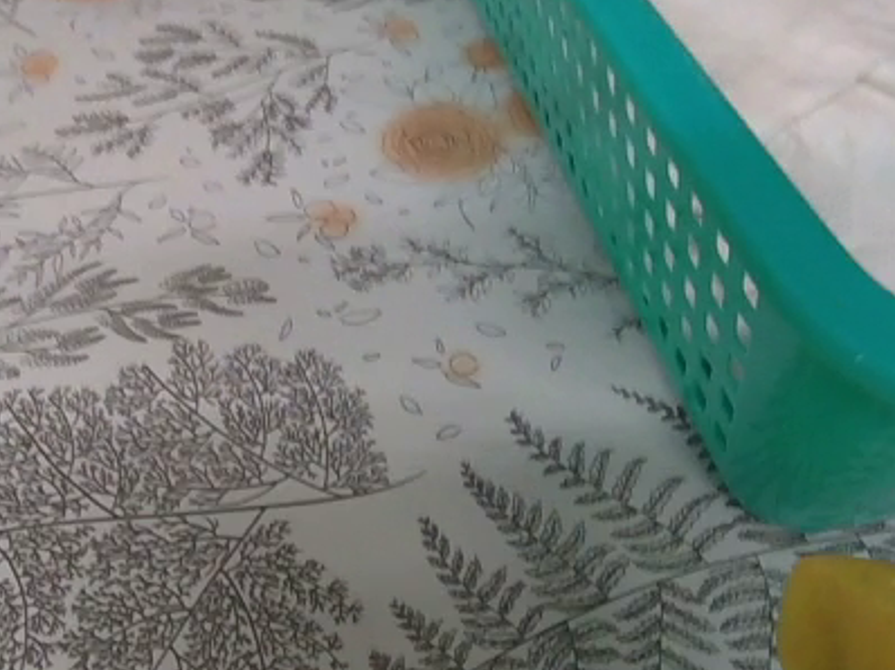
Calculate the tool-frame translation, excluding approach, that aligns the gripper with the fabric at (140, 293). 57 mm left / 42 mm down
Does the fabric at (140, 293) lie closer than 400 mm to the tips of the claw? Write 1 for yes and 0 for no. 1
